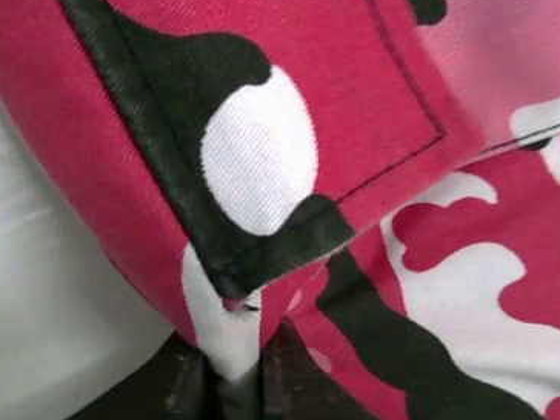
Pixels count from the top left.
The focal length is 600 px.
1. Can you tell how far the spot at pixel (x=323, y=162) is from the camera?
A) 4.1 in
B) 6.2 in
A) 4.1 in
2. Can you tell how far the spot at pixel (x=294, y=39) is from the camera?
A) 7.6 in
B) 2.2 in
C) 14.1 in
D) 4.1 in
D) 4.1 in
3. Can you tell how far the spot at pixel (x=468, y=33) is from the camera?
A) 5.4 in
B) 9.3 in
A) 5.4 in
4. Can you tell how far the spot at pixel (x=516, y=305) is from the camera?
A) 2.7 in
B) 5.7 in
B) 5.7 in
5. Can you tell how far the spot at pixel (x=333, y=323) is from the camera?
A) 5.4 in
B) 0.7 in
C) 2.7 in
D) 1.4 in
A) 5.4 in
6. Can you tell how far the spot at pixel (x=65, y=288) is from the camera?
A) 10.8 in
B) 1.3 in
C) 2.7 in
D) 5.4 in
D) 5.4 in
